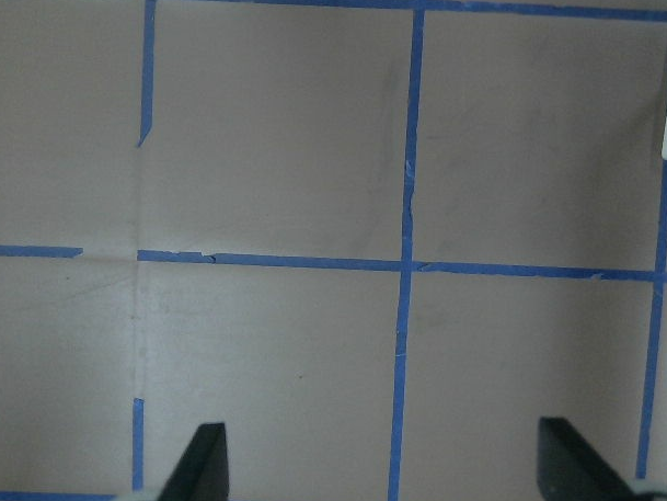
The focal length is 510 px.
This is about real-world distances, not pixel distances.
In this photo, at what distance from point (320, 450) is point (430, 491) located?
11.4 centimetres

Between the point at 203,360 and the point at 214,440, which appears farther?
the point at 203,360

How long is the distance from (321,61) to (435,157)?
135mm

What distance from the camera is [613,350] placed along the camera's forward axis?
477mm

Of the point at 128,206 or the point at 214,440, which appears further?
the point at 128,206

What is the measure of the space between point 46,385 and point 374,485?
326 millimetres

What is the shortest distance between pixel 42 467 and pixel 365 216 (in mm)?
393

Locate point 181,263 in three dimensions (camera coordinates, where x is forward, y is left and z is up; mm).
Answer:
(477, 142, -12)

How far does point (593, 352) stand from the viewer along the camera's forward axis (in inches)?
18.77

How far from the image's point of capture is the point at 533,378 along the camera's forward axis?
47.9cm

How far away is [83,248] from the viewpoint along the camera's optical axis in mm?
477

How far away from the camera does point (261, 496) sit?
491mm

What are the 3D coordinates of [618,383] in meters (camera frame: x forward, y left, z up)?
(0.479, -0.270, -0.126)

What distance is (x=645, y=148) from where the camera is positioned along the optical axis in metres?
0.463

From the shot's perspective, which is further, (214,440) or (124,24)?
(124,24)

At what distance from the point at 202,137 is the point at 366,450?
331 millimetres

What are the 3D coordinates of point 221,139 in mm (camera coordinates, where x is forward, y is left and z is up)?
(468, 102, 102)

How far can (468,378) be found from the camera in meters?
0.480

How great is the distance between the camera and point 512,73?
1.511ft

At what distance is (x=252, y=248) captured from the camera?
475 millimetres
